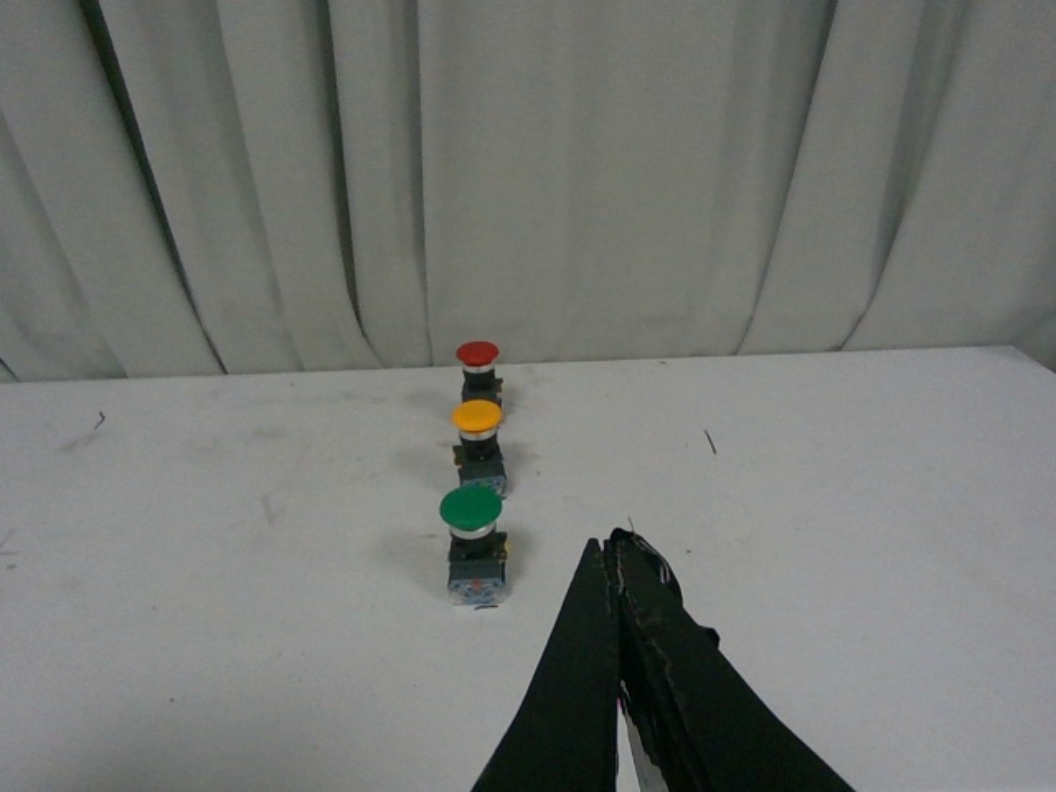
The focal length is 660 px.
**how wide the green button near (467, 507) is? Tell me briefly.**
Roughly 3.7 cm.

**Which sits closer to the camera, the green button near (467, 507) or the yellow button near (474, 416), in this frame? Tell me briefly.**
Pretty sure it's the green button.

**I'd like the distance from the camera to the red-capped button near (474, 353). Tell me briefly.**
The camera is 58.7 cm from the red-capped button near (474, 353).

